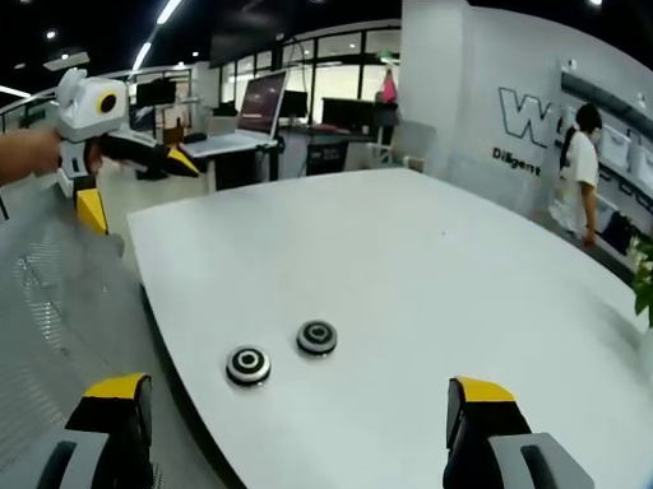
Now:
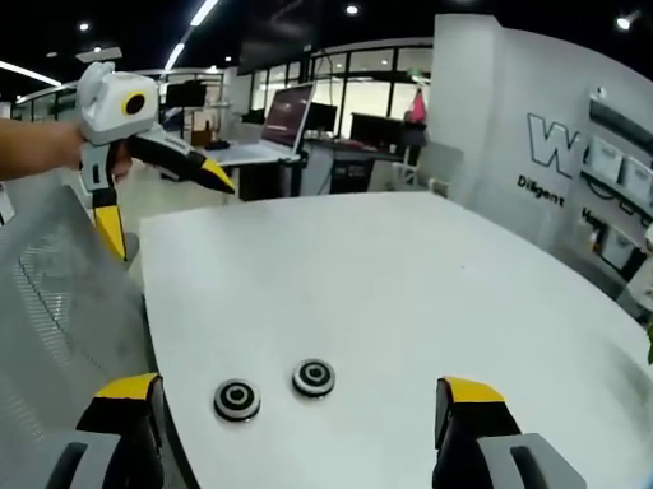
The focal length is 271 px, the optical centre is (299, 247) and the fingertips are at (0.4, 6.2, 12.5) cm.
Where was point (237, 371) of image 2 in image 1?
[244, 338]
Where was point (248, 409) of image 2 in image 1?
[259, 372]
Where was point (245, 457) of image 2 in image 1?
[260, 421]
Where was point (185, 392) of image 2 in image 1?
[196, 365]
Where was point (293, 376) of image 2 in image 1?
[298, 337]
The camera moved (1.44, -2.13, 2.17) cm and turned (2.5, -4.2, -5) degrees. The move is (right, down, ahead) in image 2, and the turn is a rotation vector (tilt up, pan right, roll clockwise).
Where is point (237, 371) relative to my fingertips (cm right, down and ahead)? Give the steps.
Same point in image 1: (244, 338)
Lens distortion: too large to triangulate
Depth by eye ≈ 25.8 cm
Right of the camera ≈ -6.4 cm
Down from the camera ≈ 13.1 cm
Offset = (right, down, depth) - fingertips = (-6.4, 13.1, 25.8) - (0.4, 6.2, 12.5) = (-6.8, 6.9, 13.3) cm
Would the fingertips close on that exact spot? no
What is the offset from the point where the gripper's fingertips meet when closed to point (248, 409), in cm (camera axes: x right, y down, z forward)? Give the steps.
Same point in image 1: (259, 372)
Lens distortion: too large to triangulate
Depth by eye ≈ 20.2 cm
Right of the camera ≈ -4.4 cm
Down from the camera ≈ 14.1 cm
Offset = (right, down, depth) - fingertips = (-4.4, 14.1, 20.2) - (0.4, 6.2, 12.5) = (-4.8, 7.9, 7.7) cm
Would the fingertips close on that exact spot? no
